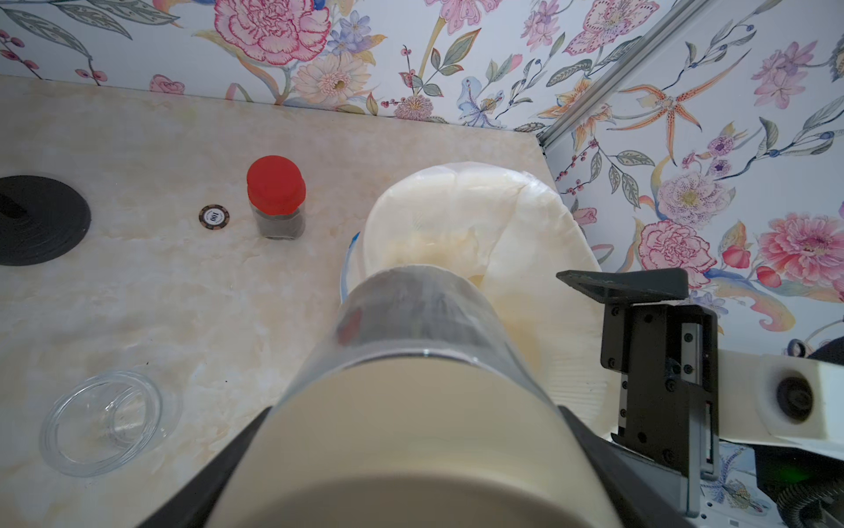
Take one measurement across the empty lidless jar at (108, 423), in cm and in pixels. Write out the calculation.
Actual size ≈ 10.3 cm
Opposite edges: (84, 380), (129, 460)
Size in the image = sqrt((129 - 84)^2 + (460 - 380)^2) = 92 px
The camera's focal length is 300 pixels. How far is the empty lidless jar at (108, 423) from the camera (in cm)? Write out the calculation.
Distance = focal length * actual size / size in the image = 300 * 10.3 / 92 = 33.6 cm
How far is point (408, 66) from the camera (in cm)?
57.1
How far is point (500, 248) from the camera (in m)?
0.372
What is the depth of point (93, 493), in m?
0.323
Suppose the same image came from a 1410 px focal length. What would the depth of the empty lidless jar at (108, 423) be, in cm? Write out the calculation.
Distance = focal length * actual size / size in the image = 1410 * 10.3 / 92 = 157.9 cm
